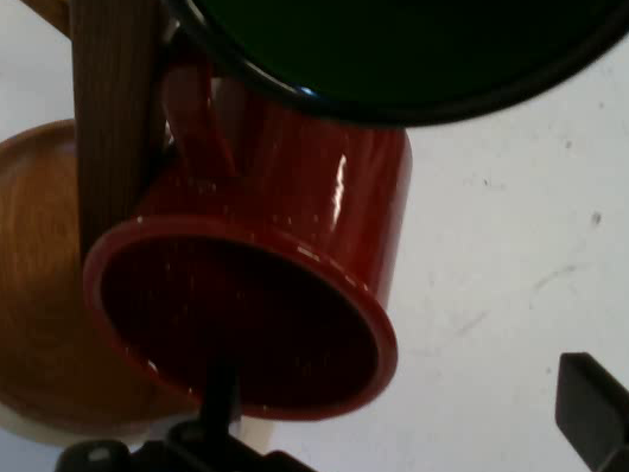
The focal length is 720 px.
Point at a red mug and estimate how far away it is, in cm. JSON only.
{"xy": [252, 259], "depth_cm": 27.8}
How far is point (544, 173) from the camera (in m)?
0.396
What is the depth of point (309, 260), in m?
0.190
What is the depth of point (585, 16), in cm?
12.7
